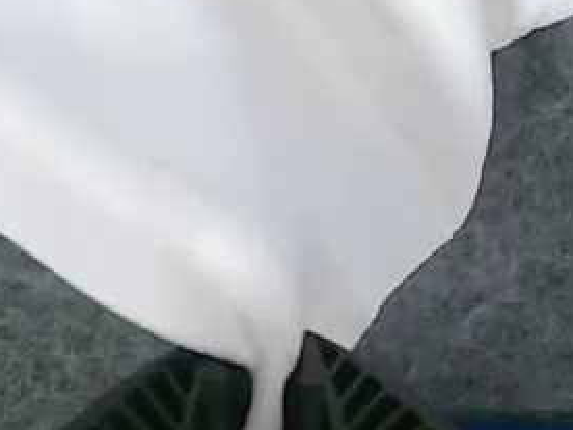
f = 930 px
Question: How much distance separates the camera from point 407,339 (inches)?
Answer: Around 9.5 in.

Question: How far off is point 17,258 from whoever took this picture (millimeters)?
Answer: Around 224 mm.

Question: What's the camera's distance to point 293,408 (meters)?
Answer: Around 0.129 m.

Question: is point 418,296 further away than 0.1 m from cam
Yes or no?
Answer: Yes.

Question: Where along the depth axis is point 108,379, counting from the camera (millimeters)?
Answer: Around 238 mm.

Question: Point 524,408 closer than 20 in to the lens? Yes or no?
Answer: Yes.

